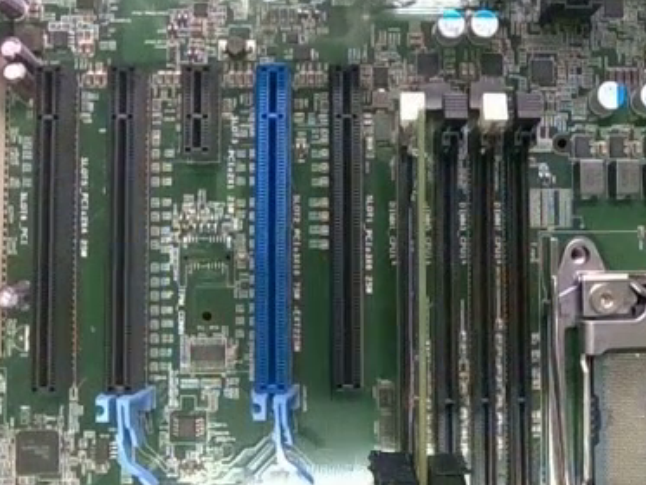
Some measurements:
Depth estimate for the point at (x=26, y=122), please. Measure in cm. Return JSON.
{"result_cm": 20.3}
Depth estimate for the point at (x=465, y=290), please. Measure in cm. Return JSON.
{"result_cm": 19.3}
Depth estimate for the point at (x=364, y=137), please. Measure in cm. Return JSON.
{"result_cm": 19.7}
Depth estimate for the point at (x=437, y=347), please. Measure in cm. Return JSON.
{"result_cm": 19.4}
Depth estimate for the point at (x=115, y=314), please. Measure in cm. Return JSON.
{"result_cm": 19.8}
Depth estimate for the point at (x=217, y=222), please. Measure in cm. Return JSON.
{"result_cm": 20.0}
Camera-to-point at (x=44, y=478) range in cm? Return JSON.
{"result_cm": 20.1}
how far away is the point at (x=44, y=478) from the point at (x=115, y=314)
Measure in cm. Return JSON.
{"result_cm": 5.1}
